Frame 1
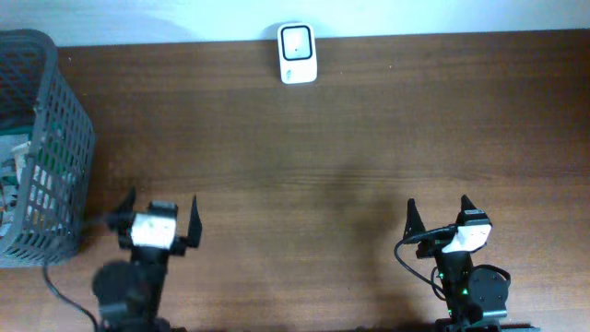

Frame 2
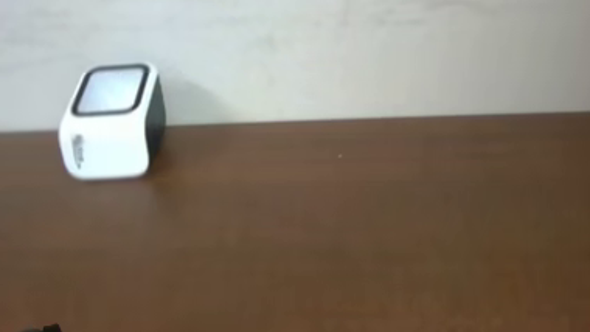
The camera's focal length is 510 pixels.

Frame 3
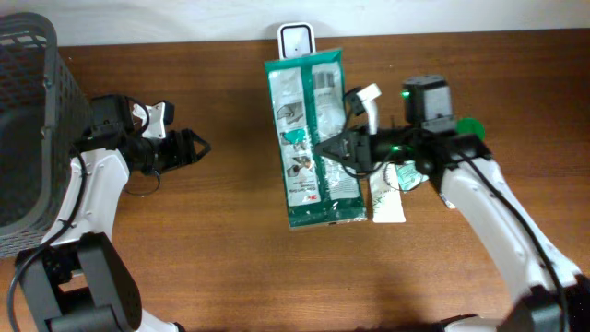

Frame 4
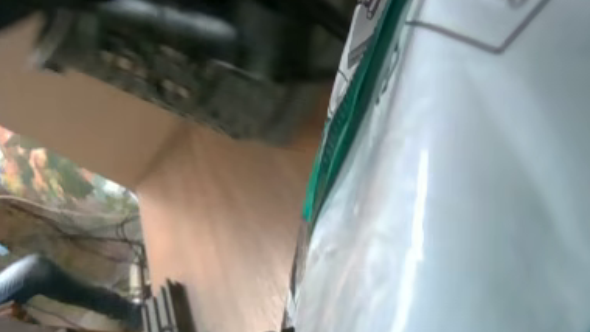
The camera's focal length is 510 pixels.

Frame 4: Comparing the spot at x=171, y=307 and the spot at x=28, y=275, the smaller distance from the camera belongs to the spot at x=171, y=307.
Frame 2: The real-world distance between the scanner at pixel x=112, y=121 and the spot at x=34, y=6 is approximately 8.3 inches.
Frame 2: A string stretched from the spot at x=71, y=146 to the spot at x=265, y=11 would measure 10.2 inches.
